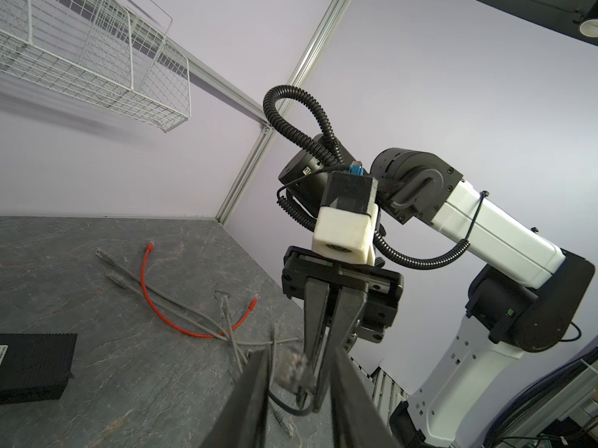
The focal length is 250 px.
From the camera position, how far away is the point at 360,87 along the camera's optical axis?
0.792m

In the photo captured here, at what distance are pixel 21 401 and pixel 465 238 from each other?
0.523 m

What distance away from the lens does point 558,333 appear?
0.333m

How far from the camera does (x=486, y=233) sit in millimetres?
303

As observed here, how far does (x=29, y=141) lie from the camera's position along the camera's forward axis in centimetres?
43.4

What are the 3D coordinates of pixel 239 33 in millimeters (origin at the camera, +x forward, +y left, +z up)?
(611, 148, 439)

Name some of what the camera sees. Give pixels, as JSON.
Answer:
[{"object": "clear plug", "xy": [291, 364]}]

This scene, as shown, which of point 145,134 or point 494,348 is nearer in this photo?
point 494,348

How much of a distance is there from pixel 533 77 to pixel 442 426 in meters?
0.765

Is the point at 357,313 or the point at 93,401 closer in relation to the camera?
the point at 357,313

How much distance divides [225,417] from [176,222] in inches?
30.34

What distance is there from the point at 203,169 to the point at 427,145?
0.668 meters

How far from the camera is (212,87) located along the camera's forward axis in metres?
0.651

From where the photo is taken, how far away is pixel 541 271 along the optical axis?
32.1 cm

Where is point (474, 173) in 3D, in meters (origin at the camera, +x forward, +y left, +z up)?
(0.677, -0.464, 0.126)

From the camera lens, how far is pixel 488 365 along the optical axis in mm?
364

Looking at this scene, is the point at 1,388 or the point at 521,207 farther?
the point at 521,207

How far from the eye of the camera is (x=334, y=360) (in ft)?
0.282
